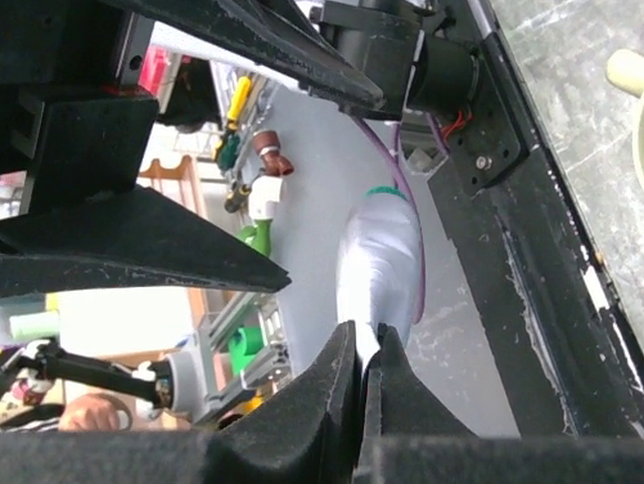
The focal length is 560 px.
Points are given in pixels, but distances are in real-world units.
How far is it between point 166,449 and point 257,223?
799 millimetres

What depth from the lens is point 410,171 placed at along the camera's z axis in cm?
55.7

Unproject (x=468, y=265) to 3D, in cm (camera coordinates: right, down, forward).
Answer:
(12.9, 2.1, 47.9)

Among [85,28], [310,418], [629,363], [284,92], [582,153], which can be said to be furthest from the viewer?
[284,92]

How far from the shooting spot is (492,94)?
0.450 meters

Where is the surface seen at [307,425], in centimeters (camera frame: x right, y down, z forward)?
(-0.2, 2.6, 8.0)

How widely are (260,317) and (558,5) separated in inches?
25.22

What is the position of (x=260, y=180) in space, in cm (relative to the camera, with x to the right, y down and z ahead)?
(-8.4, -8.5, 80.3)

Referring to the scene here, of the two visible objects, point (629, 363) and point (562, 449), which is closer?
point (562, 449)

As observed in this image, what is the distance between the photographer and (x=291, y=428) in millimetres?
78

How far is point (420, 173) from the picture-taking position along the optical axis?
0.541 m

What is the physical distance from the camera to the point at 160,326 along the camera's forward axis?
264.6cm

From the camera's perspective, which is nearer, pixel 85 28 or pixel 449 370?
pixel 85 28

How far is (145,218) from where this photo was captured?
0.222 metres

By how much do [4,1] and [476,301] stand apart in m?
0.397

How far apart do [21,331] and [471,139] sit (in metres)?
2.487

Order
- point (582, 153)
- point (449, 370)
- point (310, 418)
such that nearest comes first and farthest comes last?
point (310, 418) < point (582, 153) < point (449, 370)

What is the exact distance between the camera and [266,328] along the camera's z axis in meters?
0.881

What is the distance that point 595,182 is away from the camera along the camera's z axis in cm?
37.4

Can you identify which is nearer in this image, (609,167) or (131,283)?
(131,283)

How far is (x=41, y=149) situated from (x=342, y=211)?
0.497 meters

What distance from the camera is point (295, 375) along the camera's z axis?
0.790m

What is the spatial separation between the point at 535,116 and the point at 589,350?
0.603ft
